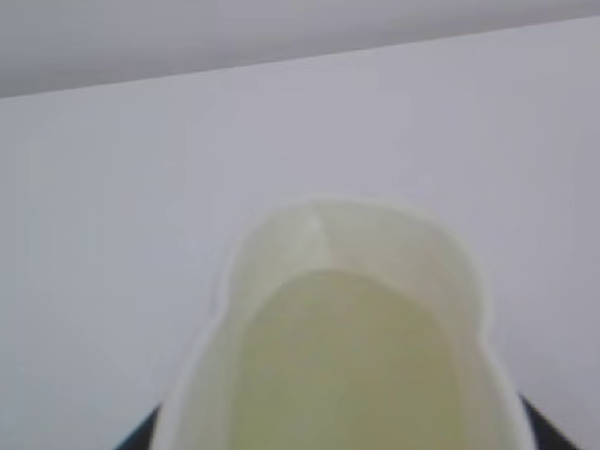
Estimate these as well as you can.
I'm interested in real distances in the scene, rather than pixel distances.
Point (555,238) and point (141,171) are 17 cm apart.
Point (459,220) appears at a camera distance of 28 cm.
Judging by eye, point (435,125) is 34 cm from the camera.
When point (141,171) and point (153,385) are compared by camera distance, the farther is point (141,171).
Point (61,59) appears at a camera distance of 39 cm.
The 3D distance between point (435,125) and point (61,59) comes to 19 cm.
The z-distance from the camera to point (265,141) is 33 cm.
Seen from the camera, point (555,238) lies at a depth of 27 cm.
